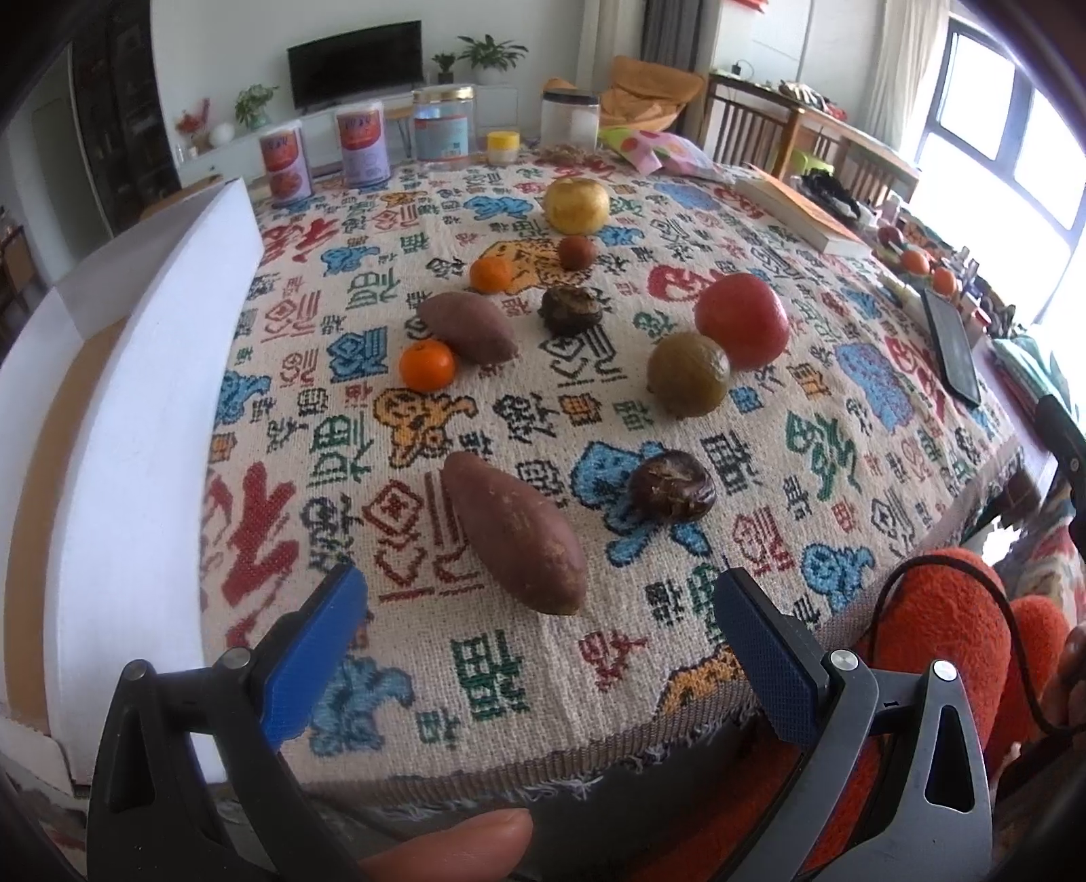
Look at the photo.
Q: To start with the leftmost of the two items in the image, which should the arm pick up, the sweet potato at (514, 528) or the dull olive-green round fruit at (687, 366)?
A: the sweet potato
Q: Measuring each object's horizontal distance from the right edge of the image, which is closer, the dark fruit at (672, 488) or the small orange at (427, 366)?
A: the dark fruit
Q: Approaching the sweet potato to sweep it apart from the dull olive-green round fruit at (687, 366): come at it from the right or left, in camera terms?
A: right
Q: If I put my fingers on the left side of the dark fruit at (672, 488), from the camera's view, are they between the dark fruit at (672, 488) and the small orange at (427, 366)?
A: yes
